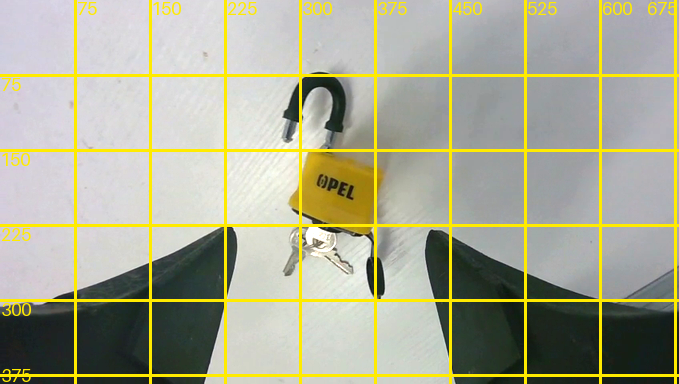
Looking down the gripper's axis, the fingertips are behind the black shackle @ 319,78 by 3 in.
